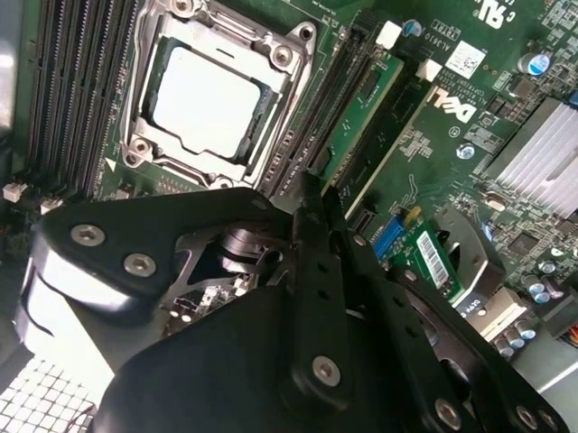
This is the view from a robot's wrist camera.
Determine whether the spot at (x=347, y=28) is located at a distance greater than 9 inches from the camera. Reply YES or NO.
NO
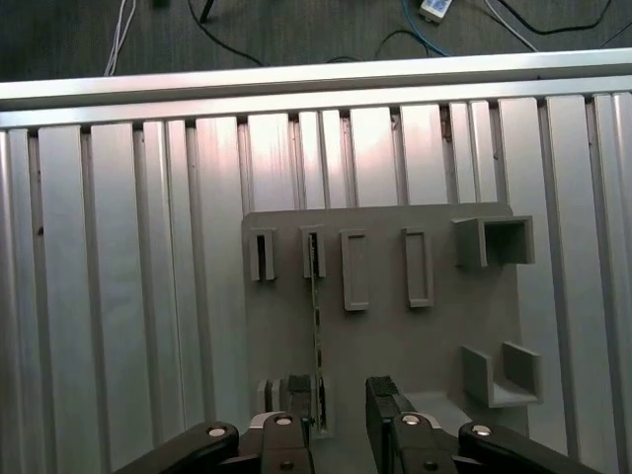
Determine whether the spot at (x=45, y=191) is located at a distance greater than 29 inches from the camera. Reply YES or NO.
NO
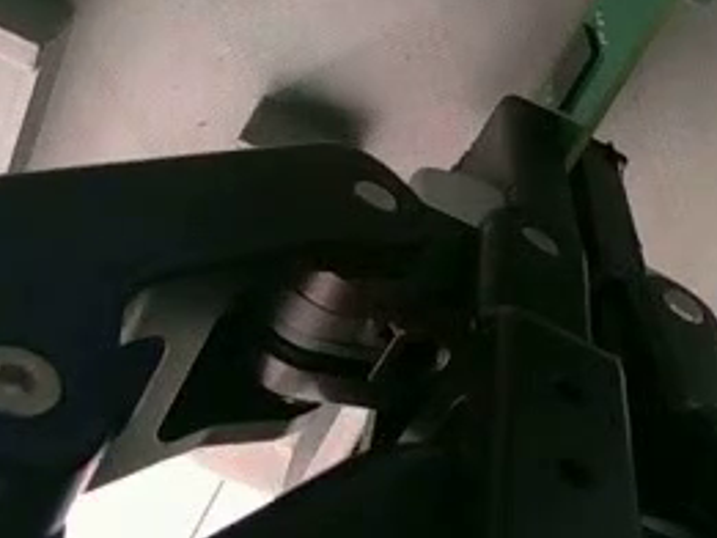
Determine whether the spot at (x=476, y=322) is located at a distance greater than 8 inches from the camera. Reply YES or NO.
NO
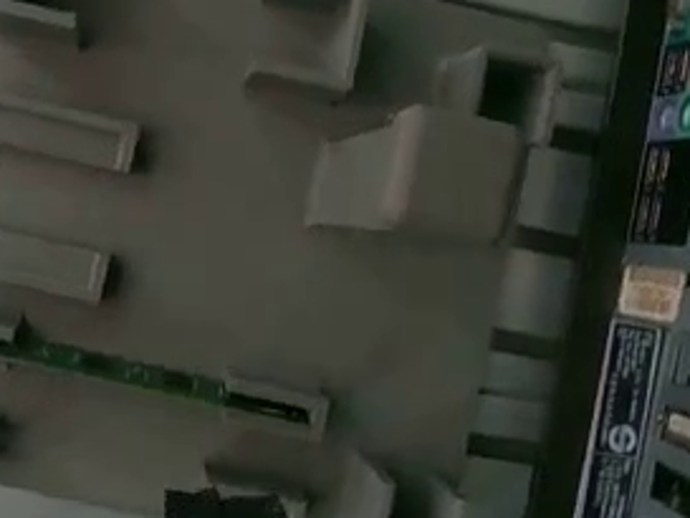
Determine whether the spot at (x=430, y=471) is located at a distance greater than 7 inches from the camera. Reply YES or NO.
YES
